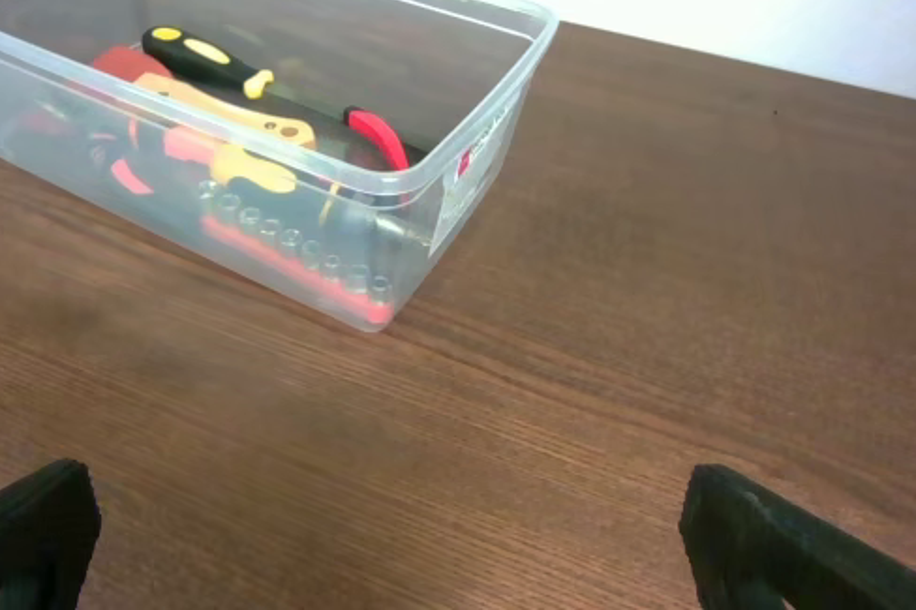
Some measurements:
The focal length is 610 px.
Q: What planar move lines the claw up with the container @ (x=380, y=38), no forward motion? Give it in centimeters.
A: 0.8 centimetres to the left, 4.5 centimetres up
Q: What move in the gripper's own frame would carry the fingertips to the yellow-black handle @ (x=192, y=57)? Give it in centimeters.
A: 13.8 centimetres to the left, 3.1 centimetres up, 36.9 centimetres forward
Q: How far ahead of the fingertips, along the approach axis, is the container @ (x=380, y=38)? Give it in centimeters.
A: 33.0 centimetres
